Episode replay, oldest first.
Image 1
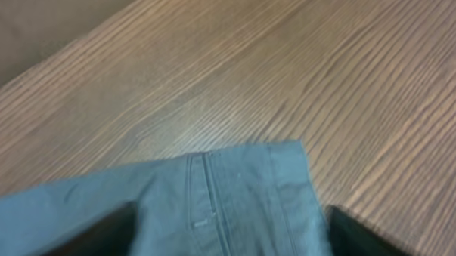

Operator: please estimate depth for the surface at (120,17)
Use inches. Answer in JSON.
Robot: {"result_in": 13}
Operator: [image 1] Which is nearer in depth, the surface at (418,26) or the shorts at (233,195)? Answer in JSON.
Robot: {"result": "shorts at (233,195)"}
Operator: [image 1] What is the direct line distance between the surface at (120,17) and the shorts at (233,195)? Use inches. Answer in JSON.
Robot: {"result_in": 11}
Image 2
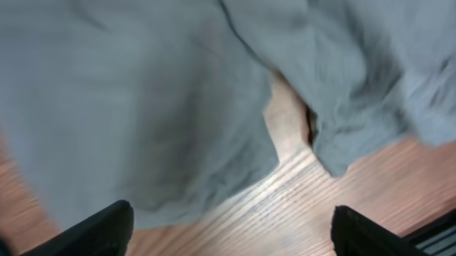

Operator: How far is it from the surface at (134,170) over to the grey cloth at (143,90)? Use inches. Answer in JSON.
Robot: {"result_in": 3}
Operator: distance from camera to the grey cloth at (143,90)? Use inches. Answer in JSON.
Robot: {"result_in": 10}
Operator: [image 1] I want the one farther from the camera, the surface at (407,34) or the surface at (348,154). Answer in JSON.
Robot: {"result": "surface at (407,34)"}
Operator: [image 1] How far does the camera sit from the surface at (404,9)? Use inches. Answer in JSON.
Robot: {"result_in": 14}
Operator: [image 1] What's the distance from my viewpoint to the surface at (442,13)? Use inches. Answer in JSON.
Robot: {"result_in": 14}
